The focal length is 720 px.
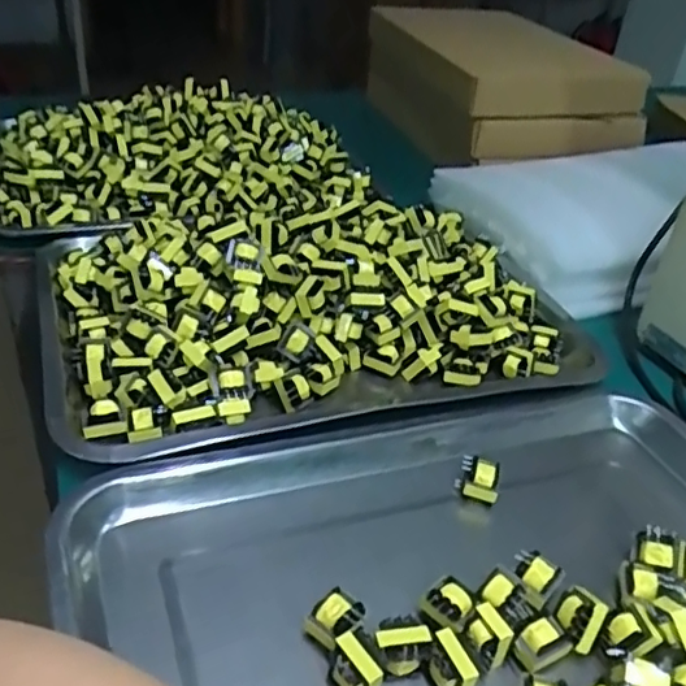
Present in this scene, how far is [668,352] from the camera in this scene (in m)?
0.540

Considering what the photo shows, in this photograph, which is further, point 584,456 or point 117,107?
point 117,107

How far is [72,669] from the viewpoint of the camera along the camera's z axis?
0.763ft

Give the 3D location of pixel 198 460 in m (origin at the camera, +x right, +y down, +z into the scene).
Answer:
(-0.081, 0.065, 0.403)

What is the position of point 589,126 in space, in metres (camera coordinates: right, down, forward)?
(0.267, -0.235, 0.785)

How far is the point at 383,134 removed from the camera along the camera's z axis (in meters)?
0.970

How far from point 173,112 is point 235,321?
32.9 cm

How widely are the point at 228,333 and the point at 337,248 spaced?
0.114m

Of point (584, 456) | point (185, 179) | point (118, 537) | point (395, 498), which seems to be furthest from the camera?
point (185, 179)

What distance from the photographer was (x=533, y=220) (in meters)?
0.644

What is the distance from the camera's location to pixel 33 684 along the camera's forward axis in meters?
0.227

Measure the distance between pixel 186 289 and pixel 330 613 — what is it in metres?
0.245

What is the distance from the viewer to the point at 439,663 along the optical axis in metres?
0.318

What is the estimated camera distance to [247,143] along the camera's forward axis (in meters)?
0.698

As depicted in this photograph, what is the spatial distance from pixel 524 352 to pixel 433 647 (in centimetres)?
25.1

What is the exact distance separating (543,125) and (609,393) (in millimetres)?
372

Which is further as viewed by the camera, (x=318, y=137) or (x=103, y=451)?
(x=318, y=137)

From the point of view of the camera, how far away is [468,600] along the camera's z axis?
1.140ft

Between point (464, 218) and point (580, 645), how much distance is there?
0.432 m

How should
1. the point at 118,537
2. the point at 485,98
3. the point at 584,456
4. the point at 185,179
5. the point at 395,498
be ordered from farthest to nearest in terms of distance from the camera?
1. the point at 485,98
2. the point at 185,179
3. the point at 584,456
4. the point at 395,498
5. the point at 118,537

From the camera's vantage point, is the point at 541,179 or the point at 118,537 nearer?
the point at 118,537

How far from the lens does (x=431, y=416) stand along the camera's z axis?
0.455 metres

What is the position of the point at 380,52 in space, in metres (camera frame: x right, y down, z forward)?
(0.052, -0.407, 1.015)
